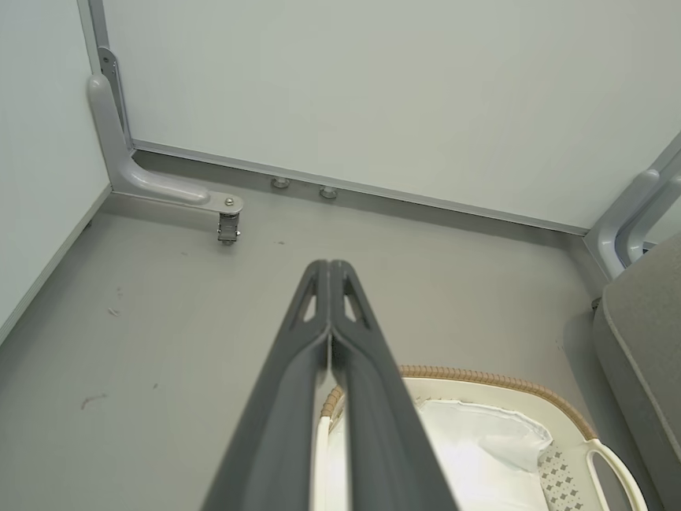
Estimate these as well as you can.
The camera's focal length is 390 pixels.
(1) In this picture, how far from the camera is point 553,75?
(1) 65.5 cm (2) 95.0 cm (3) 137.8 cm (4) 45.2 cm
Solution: (1)
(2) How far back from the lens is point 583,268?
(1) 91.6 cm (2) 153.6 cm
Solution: (1)
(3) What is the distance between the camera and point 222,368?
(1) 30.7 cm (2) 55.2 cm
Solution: (2)
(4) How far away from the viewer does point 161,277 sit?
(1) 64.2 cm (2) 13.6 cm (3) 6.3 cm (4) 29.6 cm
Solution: (1)
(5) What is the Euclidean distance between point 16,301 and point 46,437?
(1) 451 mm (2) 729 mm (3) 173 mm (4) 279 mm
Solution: (3)
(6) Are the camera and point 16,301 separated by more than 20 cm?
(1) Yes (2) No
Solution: (1)
